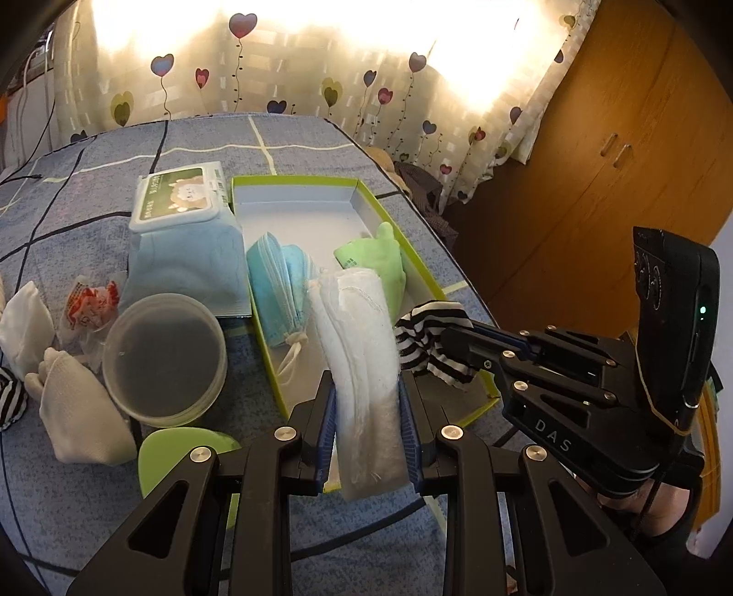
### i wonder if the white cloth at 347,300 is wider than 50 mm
No

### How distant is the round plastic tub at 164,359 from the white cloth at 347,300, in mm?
95

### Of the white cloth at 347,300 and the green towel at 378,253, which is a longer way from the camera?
green towel

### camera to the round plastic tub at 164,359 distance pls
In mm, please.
111

